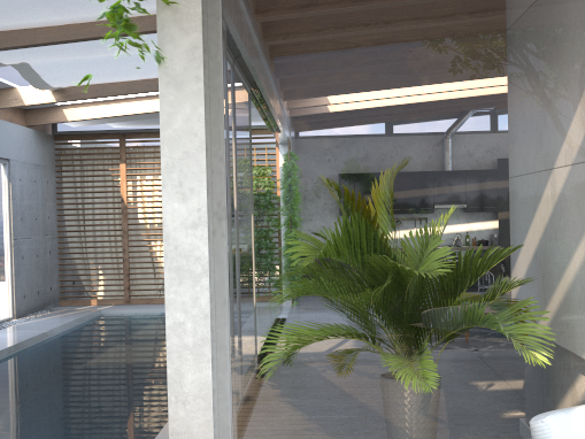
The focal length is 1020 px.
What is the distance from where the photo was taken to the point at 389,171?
4.65 metres

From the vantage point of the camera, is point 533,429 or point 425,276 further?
point 425,276

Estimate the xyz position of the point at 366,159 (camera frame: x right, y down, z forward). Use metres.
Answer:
(0.33, -0.27, 4.66)

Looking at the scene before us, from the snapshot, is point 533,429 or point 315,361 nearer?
point 533,429

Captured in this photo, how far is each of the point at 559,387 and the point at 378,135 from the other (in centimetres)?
141

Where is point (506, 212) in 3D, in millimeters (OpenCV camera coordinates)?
(968, -33, 4638)

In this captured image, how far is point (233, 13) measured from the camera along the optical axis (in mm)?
4676

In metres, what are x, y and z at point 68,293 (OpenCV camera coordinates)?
(-4.20, 1.39, 18.98)

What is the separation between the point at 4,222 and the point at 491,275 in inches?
476

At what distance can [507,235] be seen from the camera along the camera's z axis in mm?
4640

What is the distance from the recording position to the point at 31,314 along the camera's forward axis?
1652cm

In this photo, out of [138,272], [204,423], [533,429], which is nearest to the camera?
[533,429]

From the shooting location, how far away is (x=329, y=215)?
4665mm

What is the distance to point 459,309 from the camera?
4647 mm

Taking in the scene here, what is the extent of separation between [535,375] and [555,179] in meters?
0.89

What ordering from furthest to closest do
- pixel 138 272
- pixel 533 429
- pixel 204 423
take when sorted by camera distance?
pixel 138 272 > pixel 204 423 > pixel 533 429

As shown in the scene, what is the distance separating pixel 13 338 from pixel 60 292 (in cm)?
532

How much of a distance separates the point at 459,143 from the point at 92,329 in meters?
10.9

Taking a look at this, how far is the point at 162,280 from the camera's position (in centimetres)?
1881

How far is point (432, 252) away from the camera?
15.3 feet

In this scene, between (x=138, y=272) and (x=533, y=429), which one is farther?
(x=138, y=272)

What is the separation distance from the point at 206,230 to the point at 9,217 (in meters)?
11.7

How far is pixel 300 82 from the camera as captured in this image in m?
4.67
